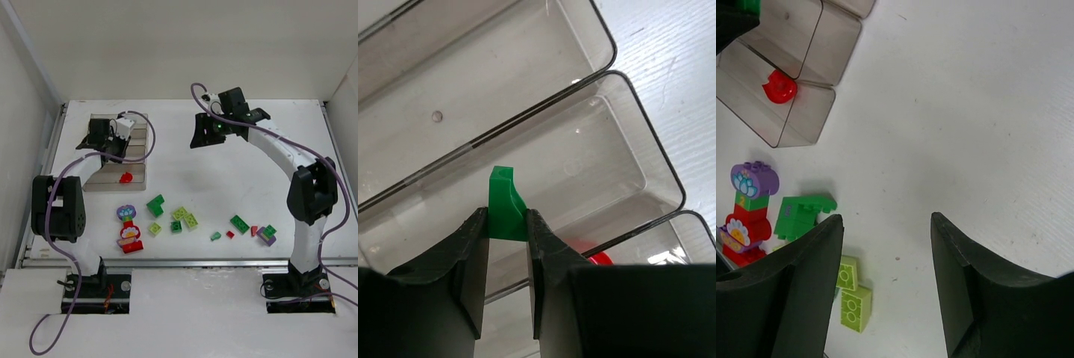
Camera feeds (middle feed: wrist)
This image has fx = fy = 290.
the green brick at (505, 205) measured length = 0.034 m
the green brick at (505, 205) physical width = 0.017 m
